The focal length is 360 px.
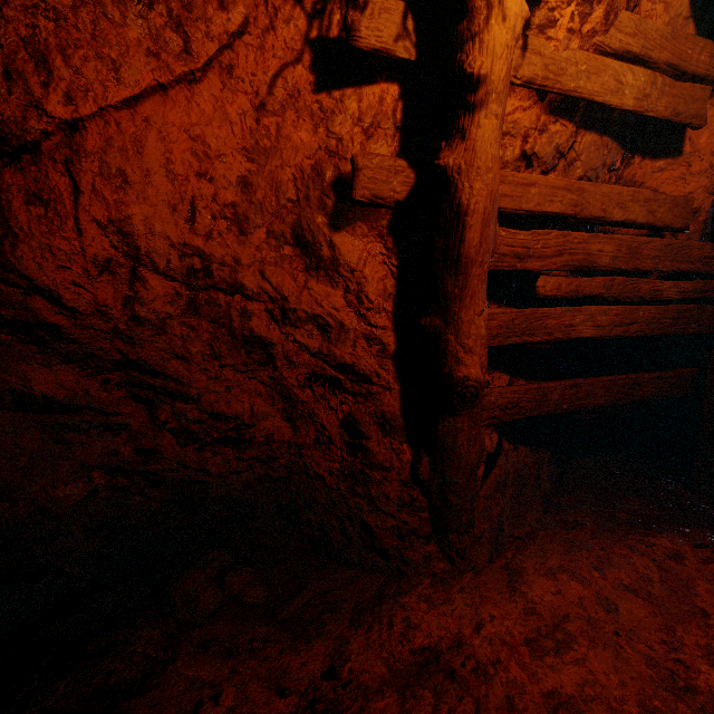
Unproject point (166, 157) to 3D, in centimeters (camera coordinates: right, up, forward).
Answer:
(-95, 100, 179)

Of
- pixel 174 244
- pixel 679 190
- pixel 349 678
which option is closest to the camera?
pixel 349 678

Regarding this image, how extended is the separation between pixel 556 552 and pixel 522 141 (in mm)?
2655

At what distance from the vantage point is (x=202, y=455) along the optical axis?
2.26 m

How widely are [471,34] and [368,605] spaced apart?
9.22 ft

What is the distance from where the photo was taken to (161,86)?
69.5 inches

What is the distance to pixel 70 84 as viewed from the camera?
1.58 meters

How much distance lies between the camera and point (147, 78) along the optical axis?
1.74 meters

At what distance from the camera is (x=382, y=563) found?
2.11 meters

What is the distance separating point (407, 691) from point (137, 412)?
1.96 metres

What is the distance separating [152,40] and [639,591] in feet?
12.8

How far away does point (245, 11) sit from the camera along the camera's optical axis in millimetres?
1843

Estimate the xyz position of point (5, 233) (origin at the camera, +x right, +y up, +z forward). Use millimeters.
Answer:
(-1560, 546, 1582)

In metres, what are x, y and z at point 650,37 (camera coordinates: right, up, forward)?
(1.85, 2.01, 2.25)

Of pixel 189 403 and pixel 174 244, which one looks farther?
pixel 189 403

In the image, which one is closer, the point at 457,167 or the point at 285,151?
the point at 457,167

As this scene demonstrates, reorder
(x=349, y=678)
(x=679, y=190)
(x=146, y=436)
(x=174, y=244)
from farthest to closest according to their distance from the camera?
(x=679, y=190) > (x=146, y=436) > (x=174, y=244) > (x=349, y=678)

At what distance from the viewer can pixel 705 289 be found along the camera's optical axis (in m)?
2.89

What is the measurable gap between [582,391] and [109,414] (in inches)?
123

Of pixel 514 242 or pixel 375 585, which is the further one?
pixel 514 242

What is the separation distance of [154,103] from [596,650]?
3364 millimetres

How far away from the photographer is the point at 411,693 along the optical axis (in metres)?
1.49

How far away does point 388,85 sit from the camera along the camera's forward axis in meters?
1.92
